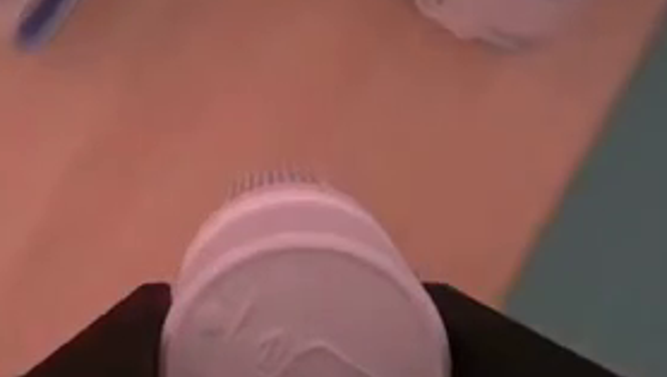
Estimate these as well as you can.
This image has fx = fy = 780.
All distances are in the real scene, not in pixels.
- How distant is the spot at pixel (109, 236) from the spot at pixel (411, 102)?
- 0.089 m
- Tell me by how much the spot at pixel (651, 265) is farther from the camera than the spot at pixel (109, 236).
- 0.142 m
- Find the depth of the shelf board near (53, 205).
- 0.209 m
- Which is the more faraway one, the spot at pixel (5, 135) or the spot at pixel (164, 346)?
- the spot at pixel (5, 135)
